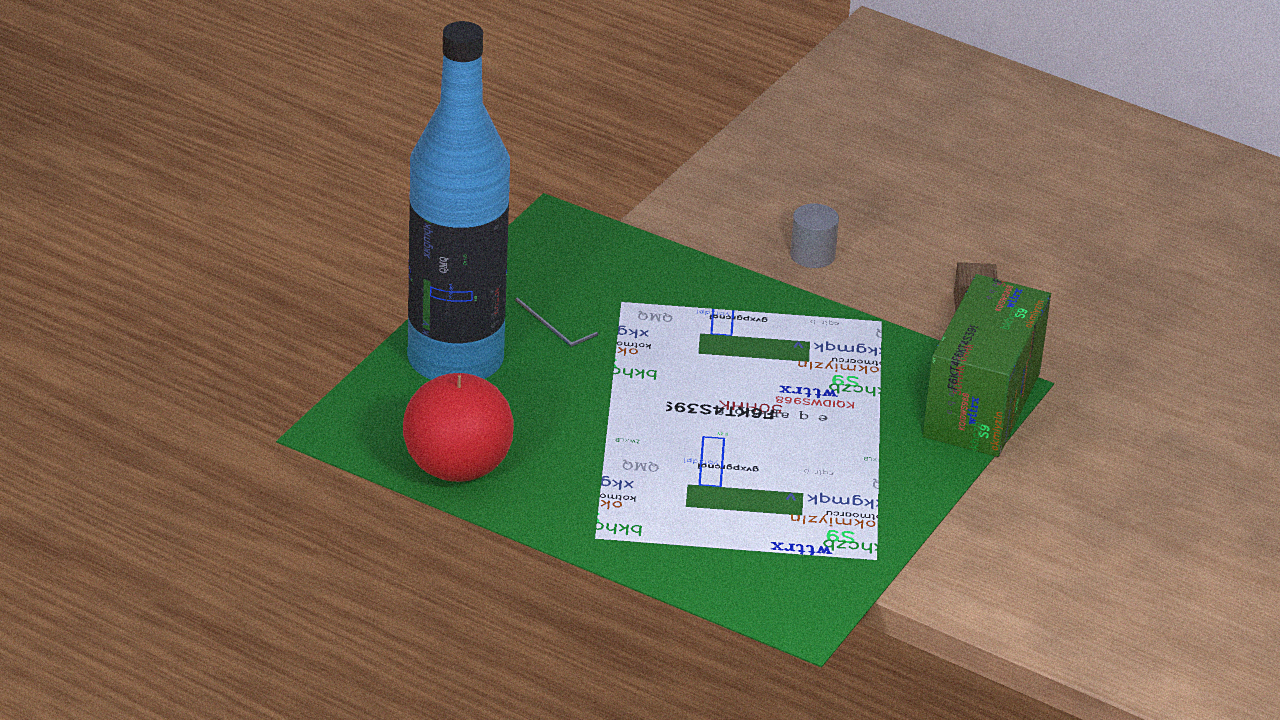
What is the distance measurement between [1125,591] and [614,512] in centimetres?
38.5

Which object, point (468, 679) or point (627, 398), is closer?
point (627, 398)

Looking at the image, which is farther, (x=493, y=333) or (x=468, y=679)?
(x=468, y=679)

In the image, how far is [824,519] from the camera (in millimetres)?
2882

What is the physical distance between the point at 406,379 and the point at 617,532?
0.24 meters

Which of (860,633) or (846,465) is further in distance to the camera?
(860,633)

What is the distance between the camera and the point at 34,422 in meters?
3.97

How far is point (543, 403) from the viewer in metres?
2.98

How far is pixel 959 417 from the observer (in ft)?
9.65

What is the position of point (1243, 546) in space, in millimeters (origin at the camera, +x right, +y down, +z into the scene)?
(454, 140, 2883)

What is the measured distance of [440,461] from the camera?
2.86 metres

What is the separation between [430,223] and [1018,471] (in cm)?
48.9

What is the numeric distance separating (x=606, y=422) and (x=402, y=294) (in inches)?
48.86

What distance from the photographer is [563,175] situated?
4.37 meters

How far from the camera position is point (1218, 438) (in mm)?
2986

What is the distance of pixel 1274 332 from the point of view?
310.0 centimetres

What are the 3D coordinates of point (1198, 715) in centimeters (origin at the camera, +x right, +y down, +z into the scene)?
(39.8, 25.3, 273.1)
